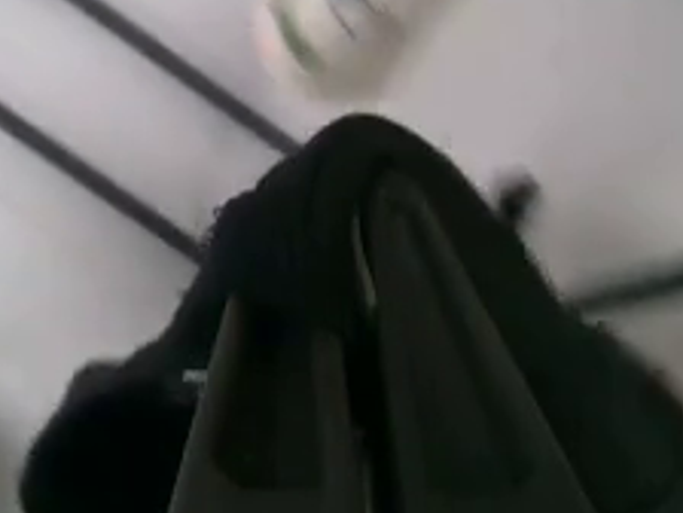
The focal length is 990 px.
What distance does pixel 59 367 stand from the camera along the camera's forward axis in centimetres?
86.8

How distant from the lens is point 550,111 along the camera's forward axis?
1.132m

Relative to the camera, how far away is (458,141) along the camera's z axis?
107.6 cm

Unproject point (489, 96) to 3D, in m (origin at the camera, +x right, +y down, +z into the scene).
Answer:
(0.160, -0.178, 1.106)

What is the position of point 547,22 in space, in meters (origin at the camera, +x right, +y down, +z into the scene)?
(0.234, -0.271, 1.155)

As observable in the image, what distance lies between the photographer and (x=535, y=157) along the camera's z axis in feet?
3.648

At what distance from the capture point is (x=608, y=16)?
1.192m

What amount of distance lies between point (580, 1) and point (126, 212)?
608 millimetres

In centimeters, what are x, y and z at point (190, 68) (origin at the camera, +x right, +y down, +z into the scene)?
(-15.3, -18.7, 96.9)

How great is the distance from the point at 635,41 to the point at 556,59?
4.68 inches

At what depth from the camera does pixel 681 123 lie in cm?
120.3

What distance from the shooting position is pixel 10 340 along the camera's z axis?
33.76 inches

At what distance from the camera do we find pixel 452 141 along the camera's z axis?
1.074 meters

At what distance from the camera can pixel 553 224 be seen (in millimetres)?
1103
